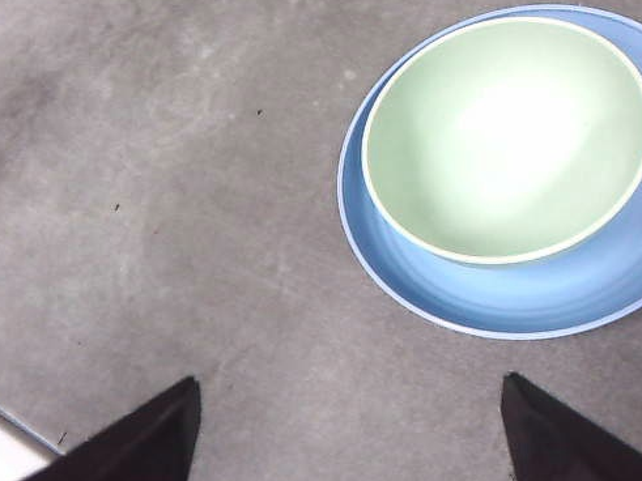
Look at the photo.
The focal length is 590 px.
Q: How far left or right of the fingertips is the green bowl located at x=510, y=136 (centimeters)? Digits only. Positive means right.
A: +9.4
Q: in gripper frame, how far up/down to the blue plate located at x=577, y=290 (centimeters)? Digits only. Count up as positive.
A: -5.5
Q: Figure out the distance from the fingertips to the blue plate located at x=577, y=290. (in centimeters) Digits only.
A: 21.1
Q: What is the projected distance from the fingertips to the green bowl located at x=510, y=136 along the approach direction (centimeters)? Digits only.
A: 24.3
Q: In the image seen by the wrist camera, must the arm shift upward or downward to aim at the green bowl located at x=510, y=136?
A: up
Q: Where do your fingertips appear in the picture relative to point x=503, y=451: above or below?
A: above
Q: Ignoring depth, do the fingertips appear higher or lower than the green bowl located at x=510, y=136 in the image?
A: lower
